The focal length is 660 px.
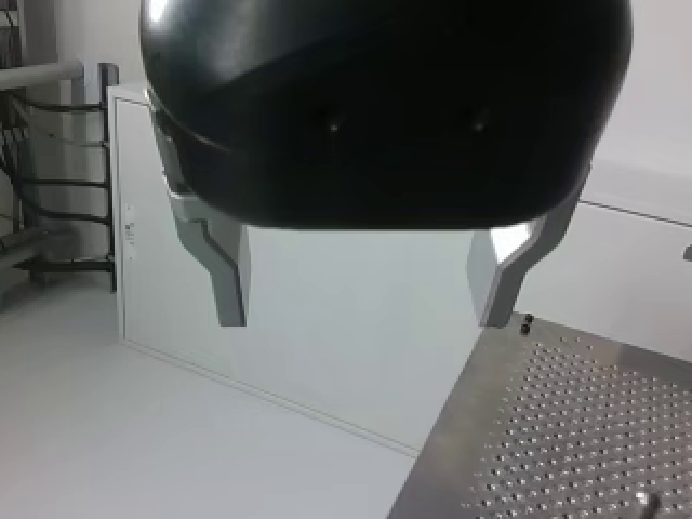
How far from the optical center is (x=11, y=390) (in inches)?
61.87

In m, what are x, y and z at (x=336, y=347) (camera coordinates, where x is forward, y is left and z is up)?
(1.527, 0.023, -0.205)

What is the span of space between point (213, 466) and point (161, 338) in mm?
438

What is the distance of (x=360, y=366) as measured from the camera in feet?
4.999

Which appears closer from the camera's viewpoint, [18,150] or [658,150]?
[658,150]

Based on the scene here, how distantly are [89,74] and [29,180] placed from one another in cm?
35.2

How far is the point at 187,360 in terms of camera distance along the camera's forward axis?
1722mm

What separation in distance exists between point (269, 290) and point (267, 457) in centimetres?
38.2

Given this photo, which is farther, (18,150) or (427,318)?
(18,150)

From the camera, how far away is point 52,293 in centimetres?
200.8

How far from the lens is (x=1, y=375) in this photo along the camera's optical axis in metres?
1.617

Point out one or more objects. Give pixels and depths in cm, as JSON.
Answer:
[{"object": "white cabinet", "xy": [336, 334], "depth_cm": 151.3}]

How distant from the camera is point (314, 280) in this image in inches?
58.21

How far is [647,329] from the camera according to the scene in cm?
121.7

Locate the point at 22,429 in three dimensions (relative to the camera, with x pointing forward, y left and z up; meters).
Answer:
(1.459, 0.736, -0.387)

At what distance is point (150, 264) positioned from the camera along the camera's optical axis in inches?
65.12

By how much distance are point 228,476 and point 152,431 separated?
0.228 meters

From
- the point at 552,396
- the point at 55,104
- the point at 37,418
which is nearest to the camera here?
the point at 552,396
